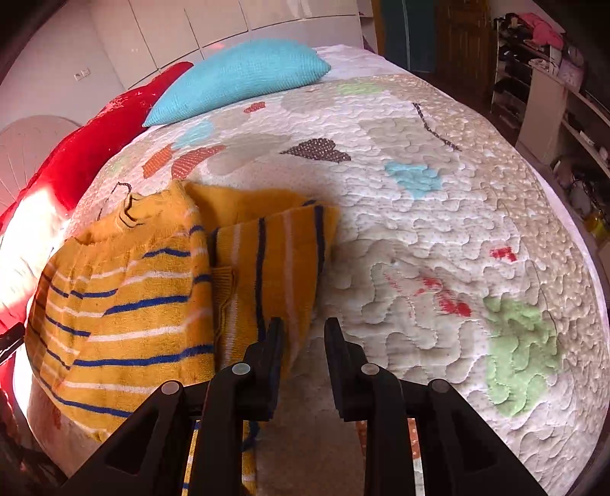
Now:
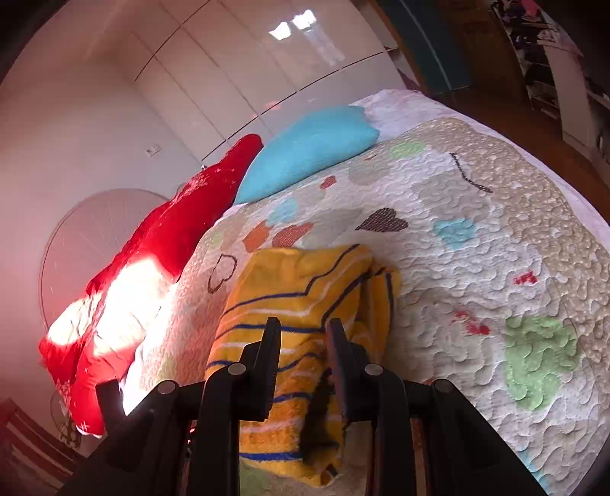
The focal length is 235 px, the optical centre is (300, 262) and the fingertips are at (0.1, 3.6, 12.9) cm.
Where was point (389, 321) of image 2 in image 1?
[317, 274]
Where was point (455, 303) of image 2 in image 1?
[420, 265]
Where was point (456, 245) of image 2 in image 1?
[417, 193]
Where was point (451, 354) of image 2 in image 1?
[414, 338]
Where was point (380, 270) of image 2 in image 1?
[307, 202]
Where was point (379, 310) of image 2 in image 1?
[302, 254]
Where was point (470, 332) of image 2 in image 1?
[445, 309]
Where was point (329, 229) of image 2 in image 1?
[244, 151]
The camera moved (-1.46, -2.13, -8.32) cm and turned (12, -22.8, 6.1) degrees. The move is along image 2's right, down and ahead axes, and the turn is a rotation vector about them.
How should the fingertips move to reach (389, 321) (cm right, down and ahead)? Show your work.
In image 1: (317, 274)
Lens distortion: too large to triangulate
Estimated depth ≈ 21.0 cm
Right of the camera ≈ 8.5 cm
Down from the camera ≈ 5.6 cm
From the fingertips = (right, down, depth) - fingertips = (8.5, 5.6, 21.0) - (0.1, 3.6, 12.9) = (8.4, 2.0, 8.1) cm
Between the fingers? no
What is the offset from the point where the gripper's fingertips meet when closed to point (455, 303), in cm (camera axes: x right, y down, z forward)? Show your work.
In image 1: (420, 265)
Lens distortion: too large to triangulate
Estimated depth ≈ 18.0 cm
Right of the camera ≈ 14.3 cm
Down from the camera ≈ 3.7 cm
From the fingertips = (right, down, depth) - fingertips = (14.3, 3.7, 18.0) - (0.1, 3.6, 12.9) = (14.2, 0.1, 5.1) cm
Between the fingers? no
